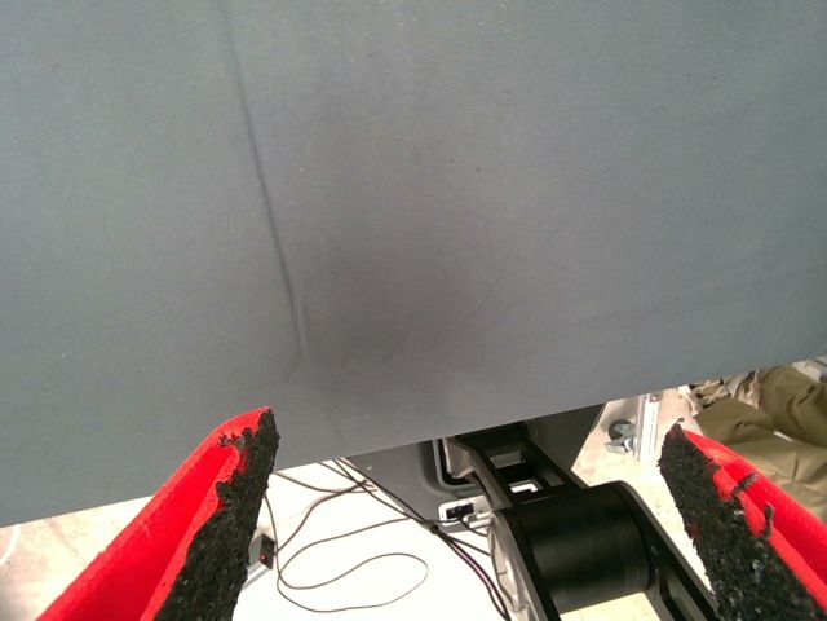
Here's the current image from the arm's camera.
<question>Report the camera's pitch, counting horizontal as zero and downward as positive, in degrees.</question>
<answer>67 deg.</answer>
